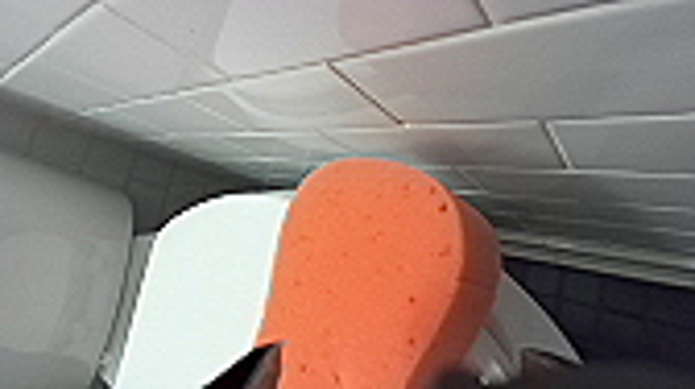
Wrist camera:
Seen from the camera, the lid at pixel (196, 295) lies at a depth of 0.360 m.
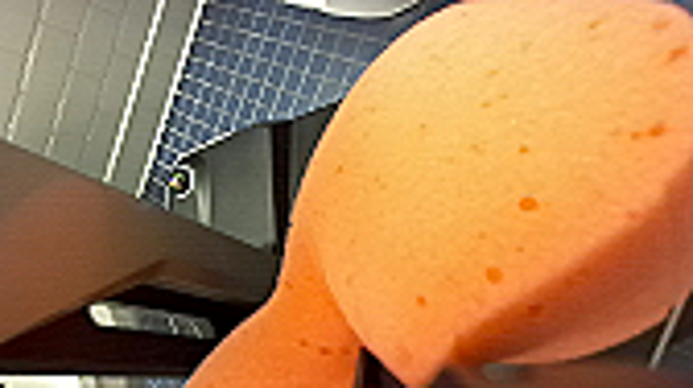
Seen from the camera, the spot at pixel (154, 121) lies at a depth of 1.029 m.
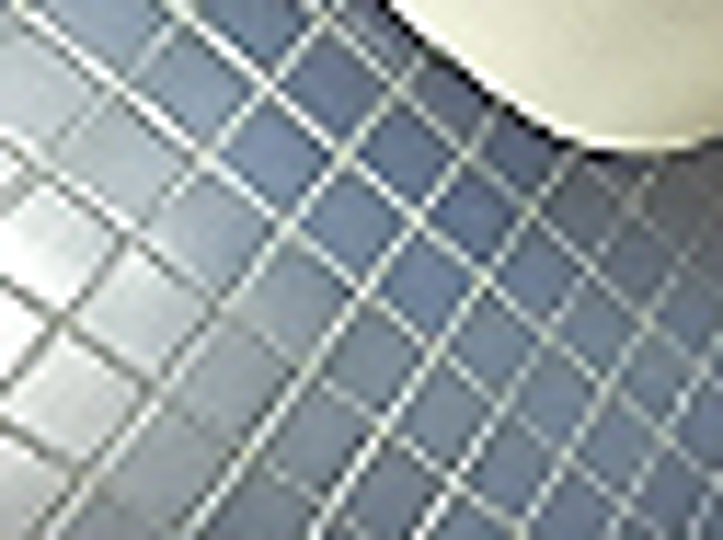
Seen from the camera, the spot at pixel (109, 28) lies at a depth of 0.555 m.
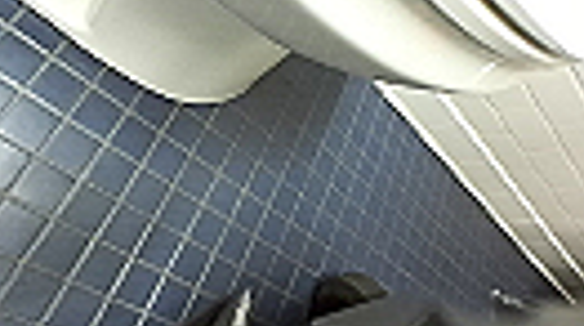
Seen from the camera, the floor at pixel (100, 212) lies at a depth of 0.499 m.
